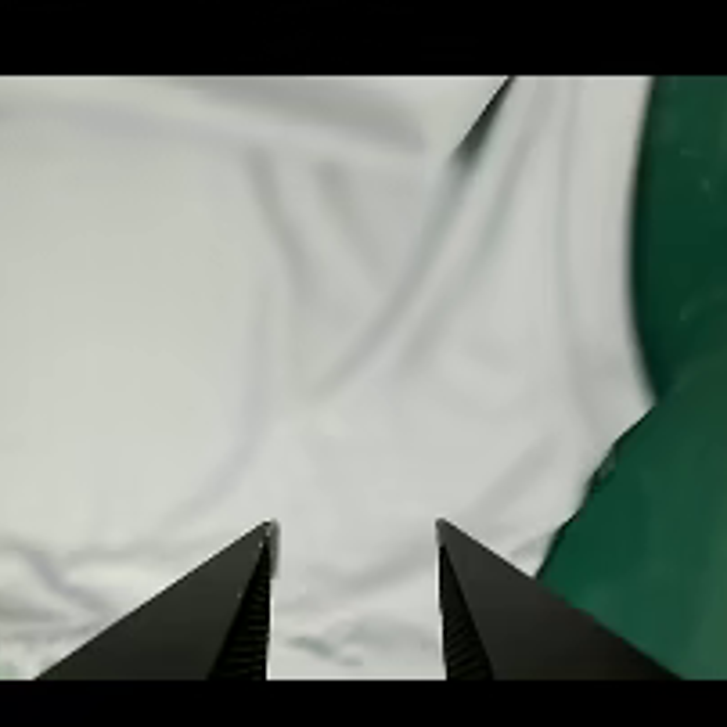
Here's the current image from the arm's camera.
Taking 200mm as the threshold, is the spot at pixel (x=534, y=538) beyond it from the camera?
[A] Yes
[B] No
Answer: A
The spot at pixel (x=131, y=329): how much farther than the spot at pixel (x=516, y=286)?
[A] 37mm
[B] 75mm
[C] 18mm
Answer: A
How far off is the spot at pixel (x=372, y=361) from whoever took this picture?
[A] 404mm
[B] 245mm
Answer: B
I want to know how far the spot at pixel (x=84, y=631) is from the camera.
[A] 334mm
[B] 516mm
[C] 798mm
[D] 216mm
Answer: A
Give the depth of the spot at pixel (x=293, y=412) relative to the camera.
[A] 571mm
[B] 119mm
[C] 1249mm
[D] 261mm
Answer: D
